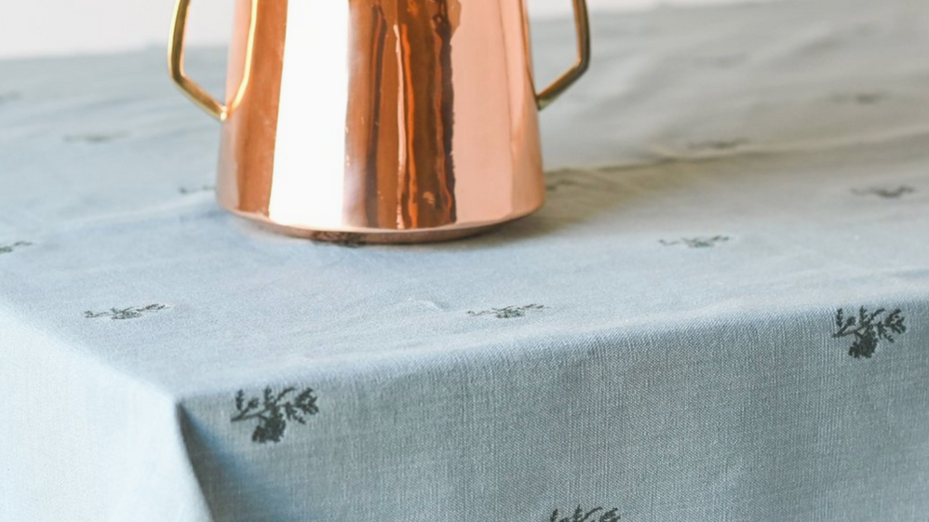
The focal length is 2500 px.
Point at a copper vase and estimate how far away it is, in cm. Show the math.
Position in the image: (383, 84)
Edge pixels: (197, 104), (589, 51)
Apparent size = √((589 − 197)² + (104 − 51)²) = 396 px
Actual size ≈ 19.2 cm
Depth = focal length × actual size ÷ apparent size = 2500 × 19.2 ÷ 396 = 121.2 cm
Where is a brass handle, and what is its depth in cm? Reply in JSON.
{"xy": [181, 38], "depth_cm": 131.4}
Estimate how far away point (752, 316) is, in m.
1.10
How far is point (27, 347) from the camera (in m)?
1.09
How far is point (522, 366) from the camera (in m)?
1.05
